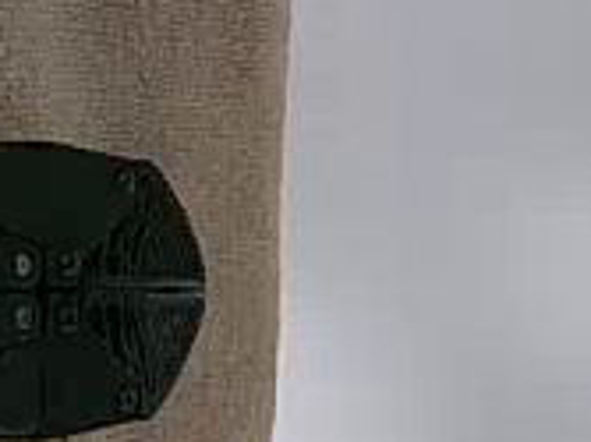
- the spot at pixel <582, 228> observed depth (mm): 453
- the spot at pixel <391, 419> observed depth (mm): 362
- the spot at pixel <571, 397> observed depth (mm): 500
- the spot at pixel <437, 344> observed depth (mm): 374
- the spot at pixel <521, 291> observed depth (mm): 419
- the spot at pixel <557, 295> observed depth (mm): 450
